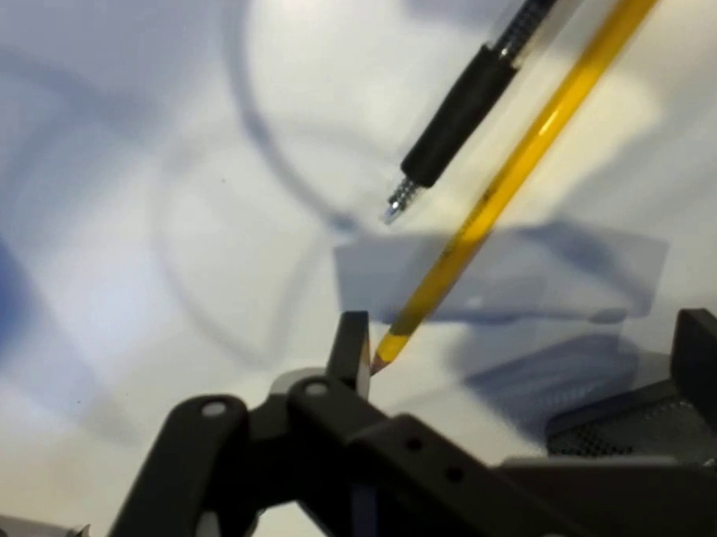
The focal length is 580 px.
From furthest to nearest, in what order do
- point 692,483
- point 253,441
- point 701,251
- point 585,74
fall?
1. point 701,251
2. point 585,74
3. point 253,441
4. point 692,483

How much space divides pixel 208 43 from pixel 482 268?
10.0 cm

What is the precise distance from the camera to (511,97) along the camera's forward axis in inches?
5.99

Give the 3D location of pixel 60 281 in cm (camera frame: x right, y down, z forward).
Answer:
(-9.4, 0.4, 19.4)

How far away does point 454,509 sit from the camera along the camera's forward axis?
0.251ft

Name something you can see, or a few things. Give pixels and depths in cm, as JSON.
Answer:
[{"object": "yellow pencil", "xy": [512, 173], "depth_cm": 15.9}, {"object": "black pen", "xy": [460, 116], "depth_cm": 14.8}]

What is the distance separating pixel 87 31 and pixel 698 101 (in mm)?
161

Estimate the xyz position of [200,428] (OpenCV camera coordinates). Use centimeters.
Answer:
(-2.8, 2.9, 10.6)

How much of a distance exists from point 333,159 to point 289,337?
65mm

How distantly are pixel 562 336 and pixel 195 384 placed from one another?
0.423 feet

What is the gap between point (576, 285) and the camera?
0.178 metres

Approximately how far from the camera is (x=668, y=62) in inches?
5.68

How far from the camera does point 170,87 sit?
0.160m

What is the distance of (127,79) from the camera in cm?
16.0

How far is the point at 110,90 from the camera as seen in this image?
162 mm

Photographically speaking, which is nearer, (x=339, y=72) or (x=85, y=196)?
(x=339, y=72)

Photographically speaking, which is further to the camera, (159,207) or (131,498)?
(159,207)

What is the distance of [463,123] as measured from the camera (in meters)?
0.148
